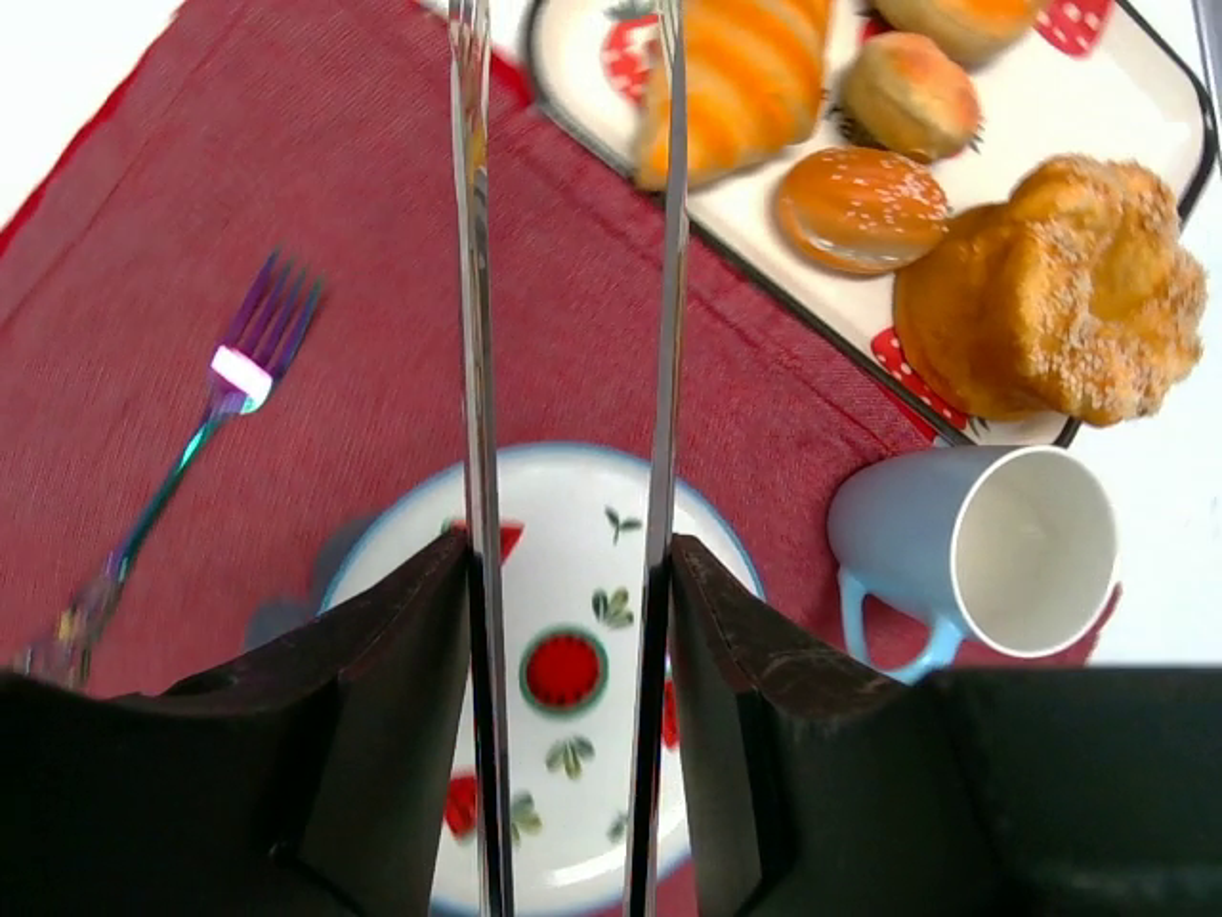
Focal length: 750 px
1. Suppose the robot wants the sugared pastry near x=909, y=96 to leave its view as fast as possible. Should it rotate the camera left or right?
Left
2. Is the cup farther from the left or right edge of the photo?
Left
